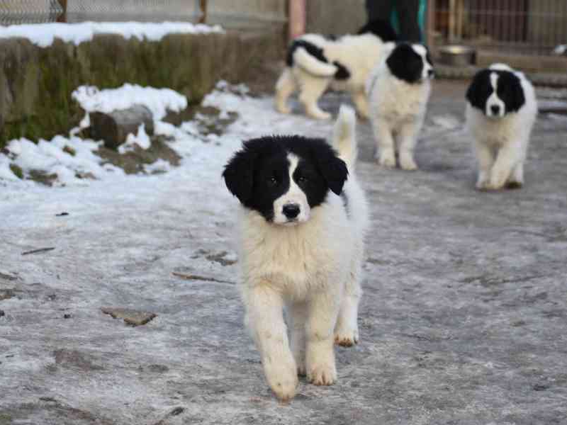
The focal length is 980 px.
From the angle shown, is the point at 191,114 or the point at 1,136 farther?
the point at 191,114

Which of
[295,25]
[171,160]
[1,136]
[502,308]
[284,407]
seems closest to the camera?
[284,407]

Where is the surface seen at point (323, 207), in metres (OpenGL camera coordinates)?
(0.13, 0.02, -3.25)

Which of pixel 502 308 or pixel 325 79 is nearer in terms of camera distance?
pixel 502 308

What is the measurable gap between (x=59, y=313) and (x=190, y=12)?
6.56 metres

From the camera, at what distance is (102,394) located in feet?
9.75

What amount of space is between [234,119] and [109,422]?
6689 mm

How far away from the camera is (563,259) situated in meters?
5.03

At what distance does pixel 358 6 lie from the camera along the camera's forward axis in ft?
46.3

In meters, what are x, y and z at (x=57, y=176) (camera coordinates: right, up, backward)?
(-1.38, 0.22, -5.97)

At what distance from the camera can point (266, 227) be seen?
3.21m

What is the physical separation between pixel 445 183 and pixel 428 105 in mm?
3281

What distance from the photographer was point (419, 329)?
3.94 meters

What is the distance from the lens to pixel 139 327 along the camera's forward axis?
3736mm

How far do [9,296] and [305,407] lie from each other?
1.44 m

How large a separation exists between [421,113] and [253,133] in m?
1.61

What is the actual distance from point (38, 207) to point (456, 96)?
272 inches

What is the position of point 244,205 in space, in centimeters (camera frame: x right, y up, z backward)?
(-13, 2, -326)

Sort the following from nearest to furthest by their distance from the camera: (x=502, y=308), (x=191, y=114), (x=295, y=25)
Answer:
(x=502, y=308), (x=191, y=114), (x=295, y=25)

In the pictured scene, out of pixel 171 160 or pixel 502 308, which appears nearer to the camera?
pixel 502 308

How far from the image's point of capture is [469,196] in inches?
272

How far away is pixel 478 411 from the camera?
9.86ft

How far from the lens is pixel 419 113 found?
25.8 ft
